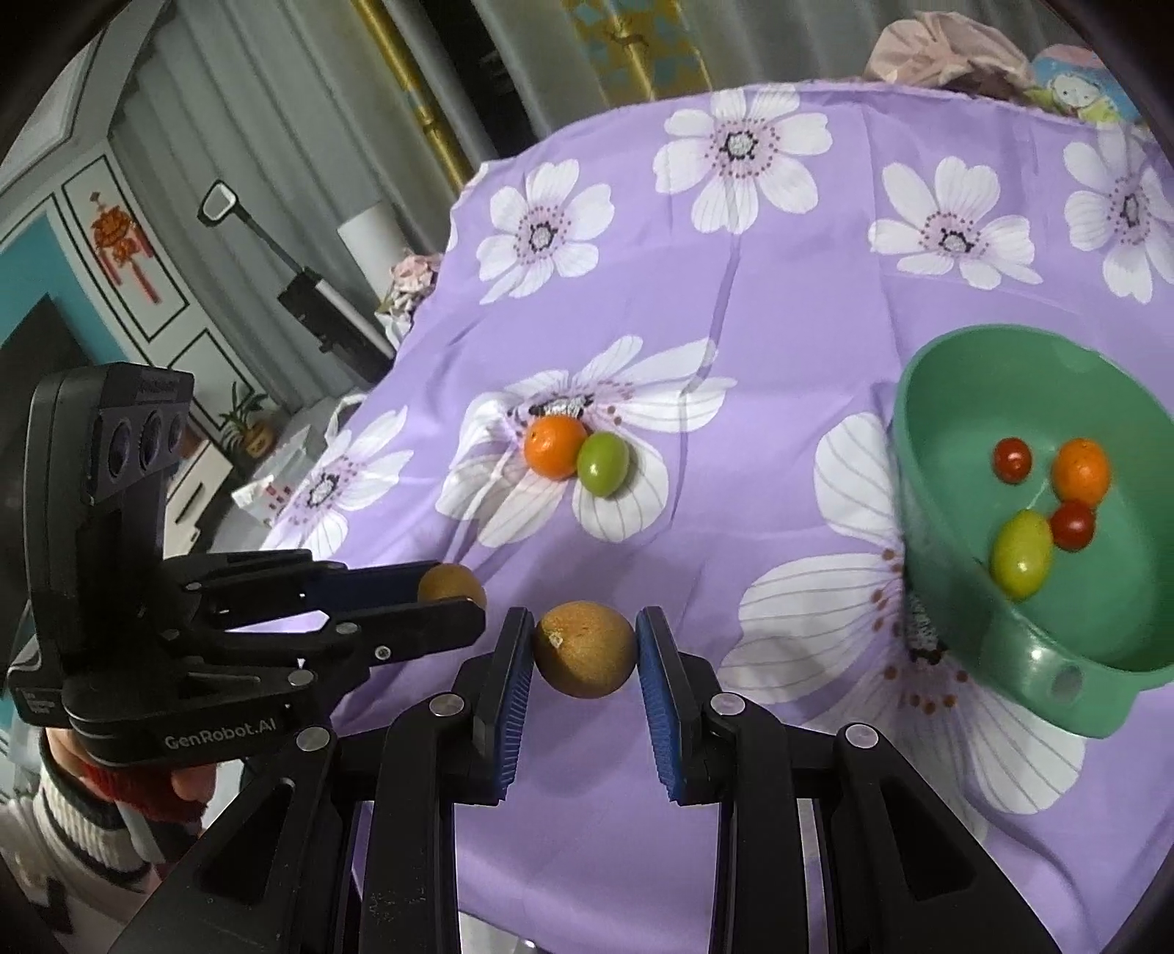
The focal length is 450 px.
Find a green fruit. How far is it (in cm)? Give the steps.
Location: (605, 459)
Endpoints: (593, 494), (613, 433)
Span in the image = sqrt((613 - 593)^2 + (494 - 433)^2) = 64 px
Actual span: about 4.2 cm
Depth = focal length * actual span / span in the image = 450 * 4.2 / 64 = 29.5 cm
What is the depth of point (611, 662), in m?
0.104
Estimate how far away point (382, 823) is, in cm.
4.7
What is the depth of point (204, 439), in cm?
158.8
